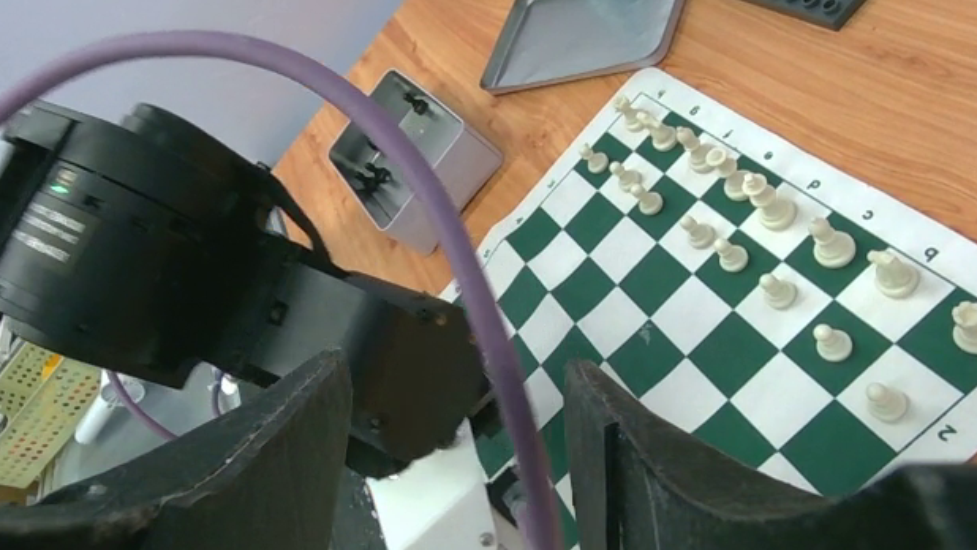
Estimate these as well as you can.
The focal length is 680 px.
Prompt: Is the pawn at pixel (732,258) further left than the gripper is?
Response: No.

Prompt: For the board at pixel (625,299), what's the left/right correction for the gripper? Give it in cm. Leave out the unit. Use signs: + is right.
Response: +9.6

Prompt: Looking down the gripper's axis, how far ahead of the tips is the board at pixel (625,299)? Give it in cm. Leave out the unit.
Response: 18.8

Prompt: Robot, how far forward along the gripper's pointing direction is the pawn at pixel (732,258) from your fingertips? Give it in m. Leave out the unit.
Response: 0.176

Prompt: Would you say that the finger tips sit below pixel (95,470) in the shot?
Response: No.

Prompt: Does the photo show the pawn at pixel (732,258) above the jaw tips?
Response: Yes.

